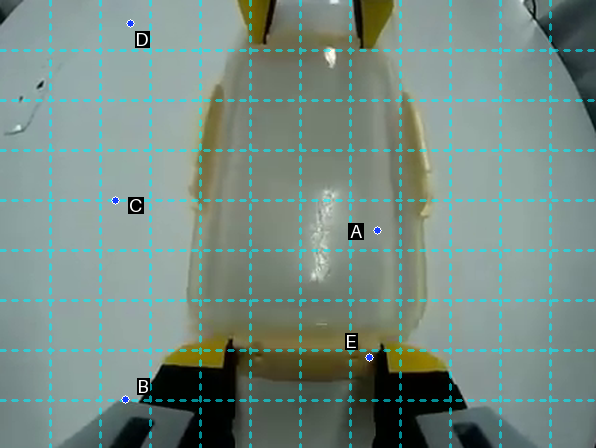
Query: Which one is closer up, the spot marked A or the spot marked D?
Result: The closer one is the spot marked A.
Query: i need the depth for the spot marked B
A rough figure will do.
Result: It's about 4 in away.
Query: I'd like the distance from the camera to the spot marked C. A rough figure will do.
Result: I'd say 6 in.
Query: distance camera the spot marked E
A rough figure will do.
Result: 4 in.
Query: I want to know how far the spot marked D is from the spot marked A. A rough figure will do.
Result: They're about 11 in apart.
